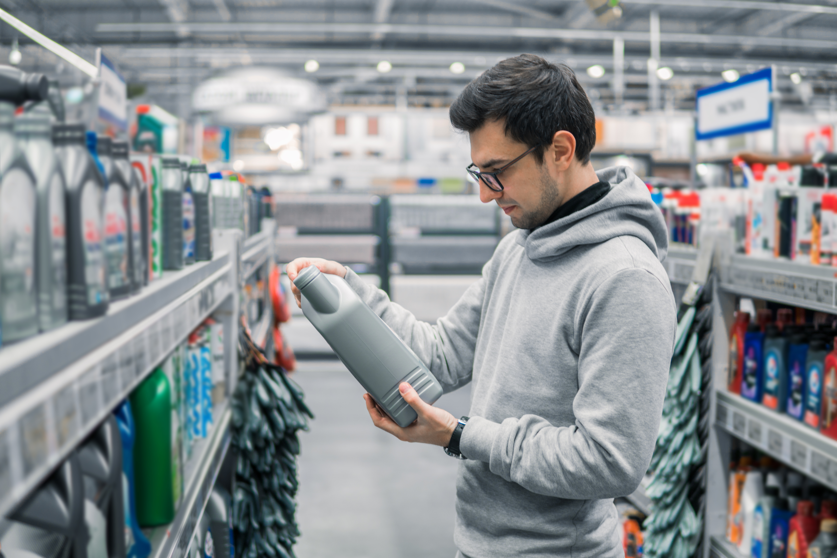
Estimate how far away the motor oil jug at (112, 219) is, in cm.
99.5
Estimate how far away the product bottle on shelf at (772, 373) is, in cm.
224.8
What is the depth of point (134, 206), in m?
1.092
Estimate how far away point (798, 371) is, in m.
2.168
